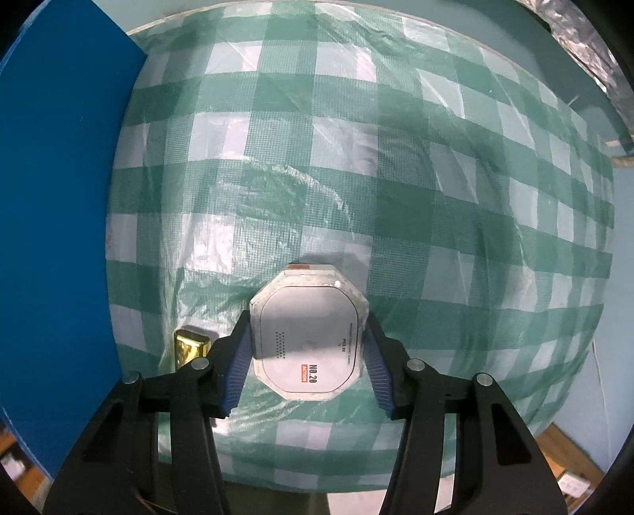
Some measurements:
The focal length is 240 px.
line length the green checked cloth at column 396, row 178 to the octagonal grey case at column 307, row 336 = 88 millimetres
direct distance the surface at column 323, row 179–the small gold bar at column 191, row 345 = 113 millimetres
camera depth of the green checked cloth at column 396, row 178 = 112 millimetres
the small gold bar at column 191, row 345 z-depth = 119 millimetres
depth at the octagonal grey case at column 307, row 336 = 108 millimetres
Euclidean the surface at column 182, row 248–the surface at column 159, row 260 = 18 millimetres
